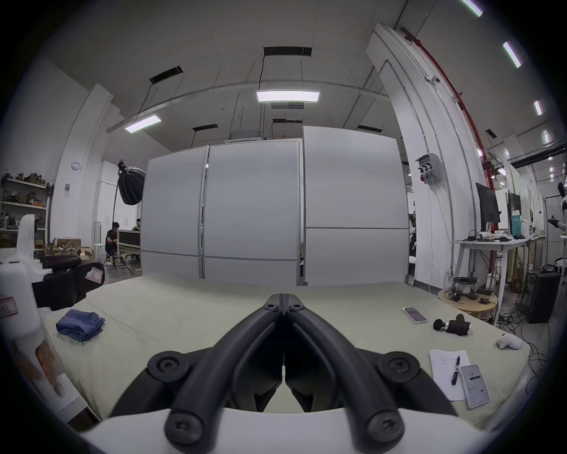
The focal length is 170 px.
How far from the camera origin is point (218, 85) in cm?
302.7

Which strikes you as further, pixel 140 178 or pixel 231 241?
pixel 140 178

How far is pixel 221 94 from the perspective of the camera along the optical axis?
432.8 cm

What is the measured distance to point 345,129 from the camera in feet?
5.34

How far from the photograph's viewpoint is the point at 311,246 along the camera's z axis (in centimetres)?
155.8

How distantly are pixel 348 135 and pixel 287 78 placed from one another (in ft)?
9.82

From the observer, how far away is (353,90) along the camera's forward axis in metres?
3.08

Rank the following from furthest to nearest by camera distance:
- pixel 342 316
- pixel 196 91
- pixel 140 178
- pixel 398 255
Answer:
pixel 196 91 → pixel 140 178 → pixel 398 255 → pixel 342 316

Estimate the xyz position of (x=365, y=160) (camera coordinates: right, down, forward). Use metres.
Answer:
(0.891, -0.722, 1.601)

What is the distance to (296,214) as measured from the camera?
1597 millimetres

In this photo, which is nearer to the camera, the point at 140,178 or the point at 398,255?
the point at 398,255

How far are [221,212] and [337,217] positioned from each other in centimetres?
114.6

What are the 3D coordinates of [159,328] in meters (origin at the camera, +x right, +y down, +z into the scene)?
(-0.471, 0.383, 0.444)

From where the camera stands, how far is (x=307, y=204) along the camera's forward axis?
1.58m

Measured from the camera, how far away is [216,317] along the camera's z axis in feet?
2.07

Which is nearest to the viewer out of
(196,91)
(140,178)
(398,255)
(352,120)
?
(398,255)

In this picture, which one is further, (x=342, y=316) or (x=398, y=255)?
(x=398, y=255)

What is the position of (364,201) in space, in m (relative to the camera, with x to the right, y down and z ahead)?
(0.821, -0.267, 1.573)

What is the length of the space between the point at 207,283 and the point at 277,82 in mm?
4393

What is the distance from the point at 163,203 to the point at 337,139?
6.943ft

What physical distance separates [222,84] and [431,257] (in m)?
5.49

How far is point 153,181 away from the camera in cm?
166.9

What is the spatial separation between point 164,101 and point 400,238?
604.6 centimetres
